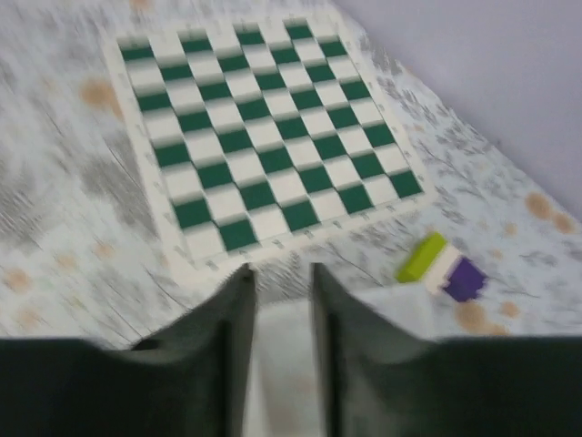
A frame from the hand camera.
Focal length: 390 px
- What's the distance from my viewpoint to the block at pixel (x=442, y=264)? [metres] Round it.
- 0.42 m.
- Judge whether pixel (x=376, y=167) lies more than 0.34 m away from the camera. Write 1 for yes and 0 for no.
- 1
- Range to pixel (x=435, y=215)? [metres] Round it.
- 0.49 m.
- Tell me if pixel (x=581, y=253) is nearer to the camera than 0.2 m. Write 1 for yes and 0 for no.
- 0
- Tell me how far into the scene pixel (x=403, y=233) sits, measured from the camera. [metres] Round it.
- 0.46 m.
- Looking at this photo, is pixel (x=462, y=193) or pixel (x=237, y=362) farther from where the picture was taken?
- Pixel (x=462, y=193).
